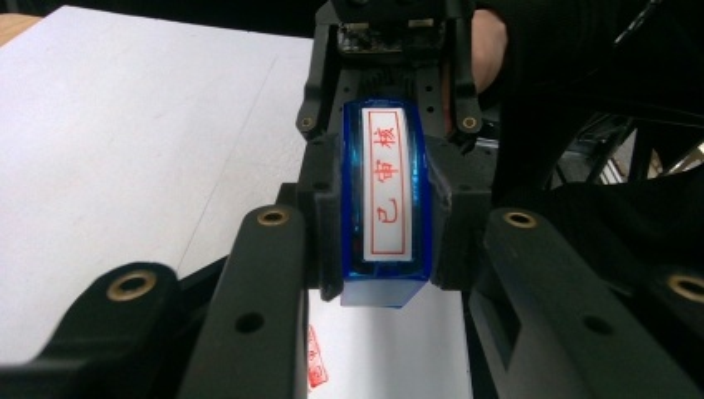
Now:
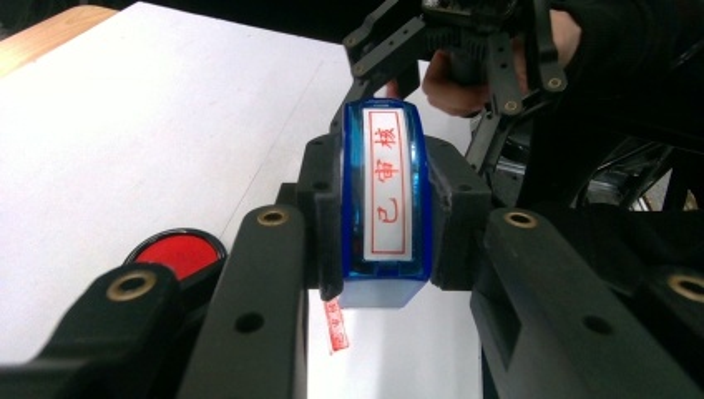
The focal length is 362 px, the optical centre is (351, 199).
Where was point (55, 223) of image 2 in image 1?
out of view
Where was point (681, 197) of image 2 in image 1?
[647, 155]
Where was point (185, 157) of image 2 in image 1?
[131, 181]
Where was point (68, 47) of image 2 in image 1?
out of view
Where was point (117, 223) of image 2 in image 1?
[56, 269]
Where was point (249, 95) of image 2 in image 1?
[199, 103]
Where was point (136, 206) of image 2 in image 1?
[79, 246]
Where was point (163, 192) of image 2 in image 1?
[109, 225]
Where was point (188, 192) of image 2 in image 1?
[137, 221]
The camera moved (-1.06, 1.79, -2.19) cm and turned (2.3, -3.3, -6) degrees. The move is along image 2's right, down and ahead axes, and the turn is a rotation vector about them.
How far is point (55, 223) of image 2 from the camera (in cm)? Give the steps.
Match in image 1: out of view, so can't triangulate
Depth by eye ~ 26.5 cm
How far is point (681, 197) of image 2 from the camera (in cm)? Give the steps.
Match in image 1: (647, 155)
Lens distortion: small
Corrected for the turn = (647, 155) rotated by (-2.3, 3.3, 6) degrees = (685, 202)
Shift in y = 202 - 197 = 5 px, too small to triangulate
Depth by eye ~ 102.8 cm
